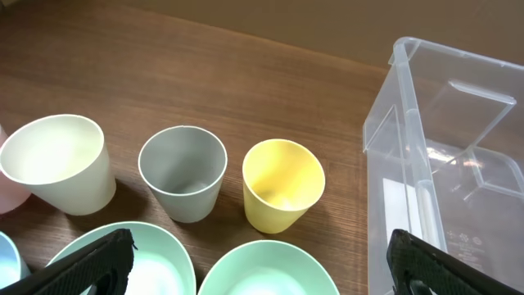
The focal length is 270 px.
closer to gripper tips (the container near (444, 123), the mint green bowl near (266, 267)): The mint green bowl.
